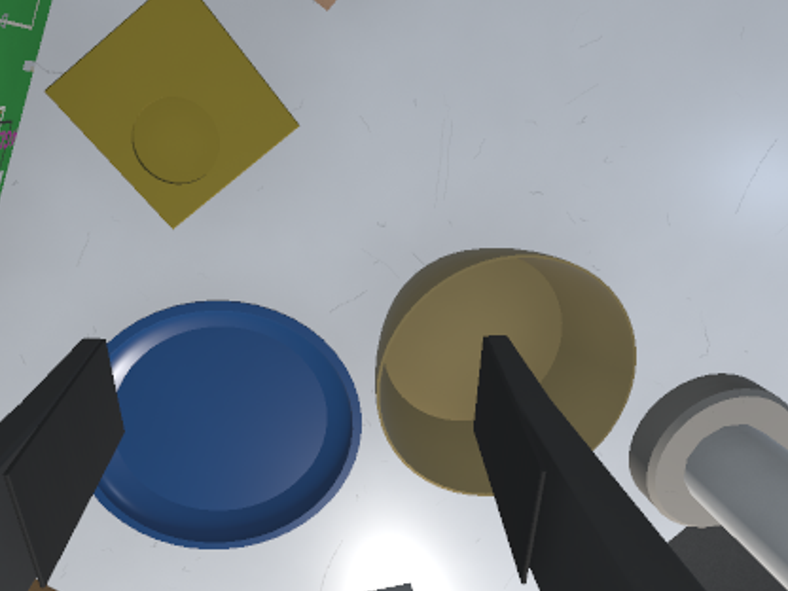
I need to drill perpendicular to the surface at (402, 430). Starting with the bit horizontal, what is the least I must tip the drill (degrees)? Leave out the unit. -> 12
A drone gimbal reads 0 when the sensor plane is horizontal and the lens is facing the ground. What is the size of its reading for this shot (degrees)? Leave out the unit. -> 24
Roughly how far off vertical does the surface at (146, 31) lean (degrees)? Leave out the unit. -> 90
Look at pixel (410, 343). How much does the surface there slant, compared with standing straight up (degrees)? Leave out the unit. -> 90
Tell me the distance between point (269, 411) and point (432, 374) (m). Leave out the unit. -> 0.08
